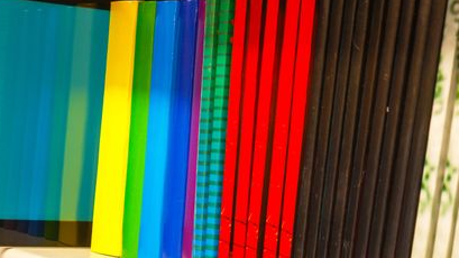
Determine whether the point at column 294, row 195 is located at a distance greater than 40 centimeters from the camera. Answer yes or no.
=> yes
depth from camera for the blue book near column 178, row 139
=> 76.9 centimeters
How far does the camera sit from the green book near column 208, row 104?
=> 73.7 centimeters
What's the depth to the yellow striped book near column 116, row 131?
=> 79.6 centimeters
Determine whether the tablet computer near column 18, row 107 or the point at column 450, row 85 is closer to the camera.
=> the point at column 450, row 85
